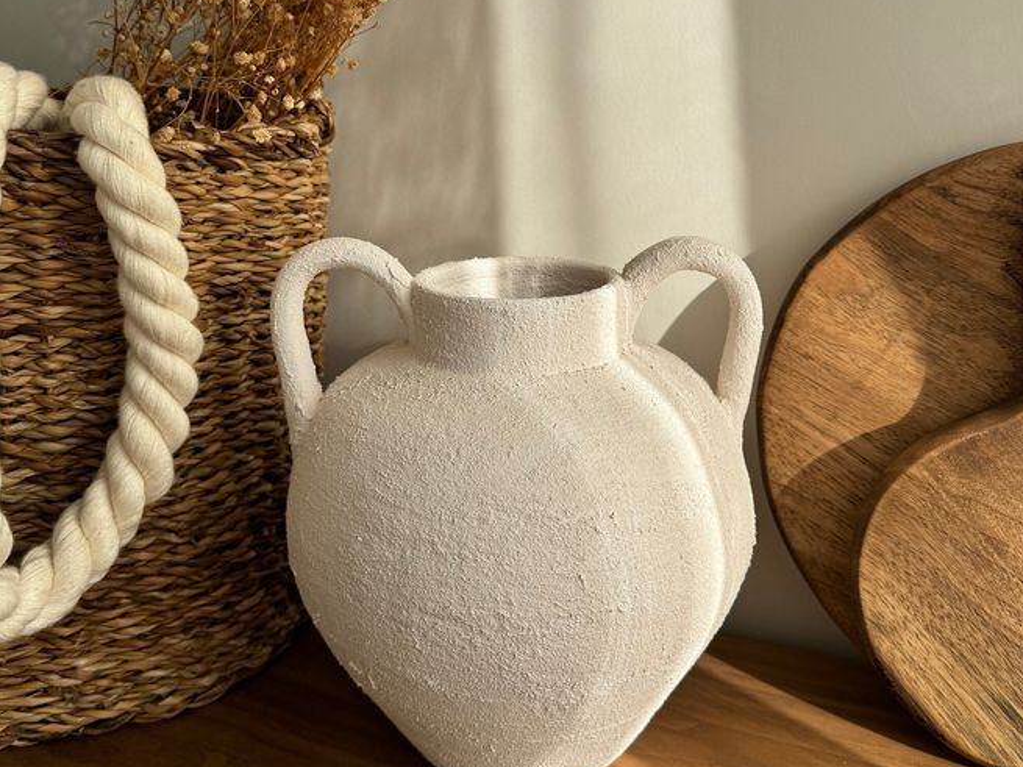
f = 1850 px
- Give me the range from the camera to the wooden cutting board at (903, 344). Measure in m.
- Around 0.850 meters.
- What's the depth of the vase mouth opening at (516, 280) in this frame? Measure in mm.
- Roughly 843 millimeters.
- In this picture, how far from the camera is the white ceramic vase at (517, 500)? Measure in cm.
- The depth is 73.0 centimeters.
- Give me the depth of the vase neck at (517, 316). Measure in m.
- Somewhere near 0.753 meters.
